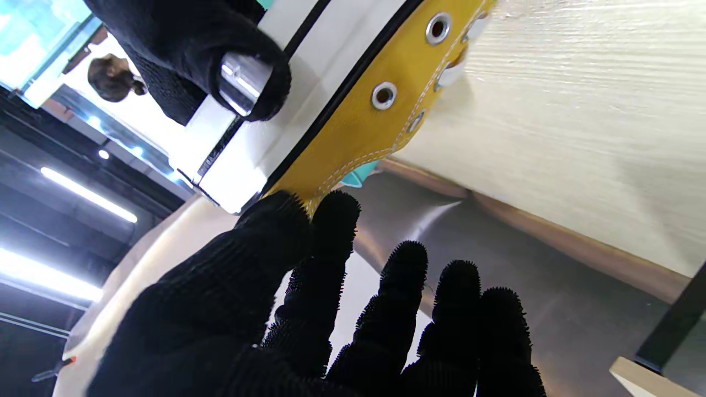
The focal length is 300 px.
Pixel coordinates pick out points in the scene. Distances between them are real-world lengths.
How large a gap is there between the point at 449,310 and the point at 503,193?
41.1 cm

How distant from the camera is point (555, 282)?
38.6cm

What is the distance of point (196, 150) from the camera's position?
0.103m

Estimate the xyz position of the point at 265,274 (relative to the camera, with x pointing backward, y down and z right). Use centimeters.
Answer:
(-7.1, 1.5, -1.9)

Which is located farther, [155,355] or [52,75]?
[52,75]

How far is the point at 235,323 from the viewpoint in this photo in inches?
2.50

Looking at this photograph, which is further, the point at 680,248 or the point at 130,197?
the point at 130,197

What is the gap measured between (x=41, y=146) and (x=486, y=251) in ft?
12.375

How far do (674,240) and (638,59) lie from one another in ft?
0.656

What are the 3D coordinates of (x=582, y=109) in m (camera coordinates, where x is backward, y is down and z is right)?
(-0.250, -0.085, 0.199)

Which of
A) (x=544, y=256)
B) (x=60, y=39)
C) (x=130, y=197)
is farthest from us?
(x=130, y=197)

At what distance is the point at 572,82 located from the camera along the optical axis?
0.236m

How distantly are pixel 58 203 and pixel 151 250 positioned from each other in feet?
9.050

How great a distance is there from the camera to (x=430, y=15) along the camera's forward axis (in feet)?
0.306

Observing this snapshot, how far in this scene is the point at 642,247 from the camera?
323mm

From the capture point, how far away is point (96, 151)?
301.6 centimetres

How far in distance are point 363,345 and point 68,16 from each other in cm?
290.3

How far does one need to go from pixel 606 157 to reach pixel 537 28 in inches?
5.36

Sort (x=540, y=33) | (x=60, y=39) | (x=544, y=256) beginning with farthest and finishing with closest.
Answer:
(x=60, y=39), (x=544, y=256), (x=540, y=33)

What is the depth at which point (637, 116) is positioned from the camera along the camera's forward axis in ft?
0.719

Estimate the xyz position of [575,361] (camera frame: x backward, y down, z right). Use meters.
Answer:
(-0.334, 0.169, 0.258)

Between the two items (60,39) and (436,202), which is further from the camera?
(60,39)

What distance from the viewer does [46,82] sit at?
2.124 metres
